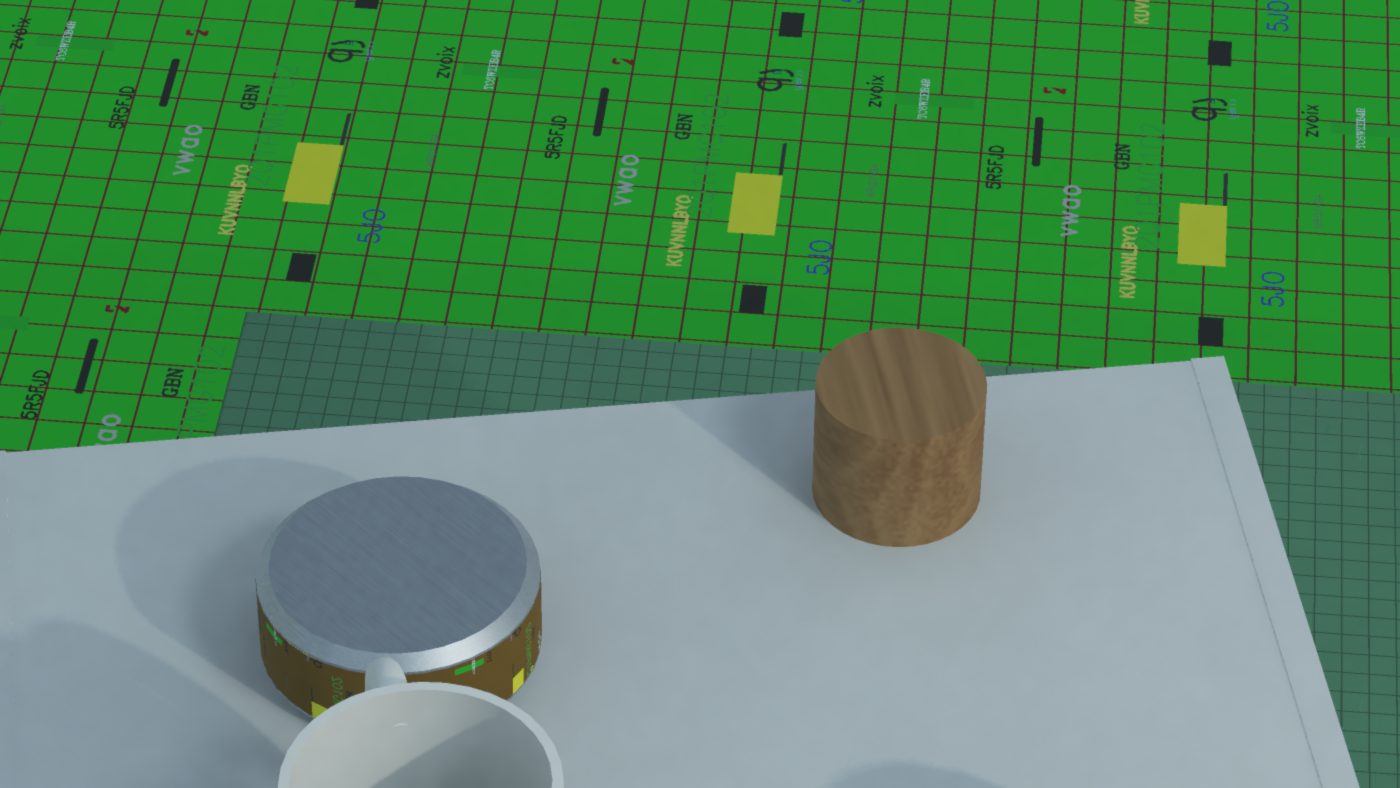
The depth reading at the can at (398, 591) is 1.46 m.
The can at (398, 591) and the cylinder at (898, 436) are 0.16 m apart.
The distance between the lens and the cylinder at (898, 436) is 1.50 m.
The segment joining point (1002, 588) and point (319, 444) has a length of 0.22 m.
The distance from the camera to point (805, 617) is 1.51 m.
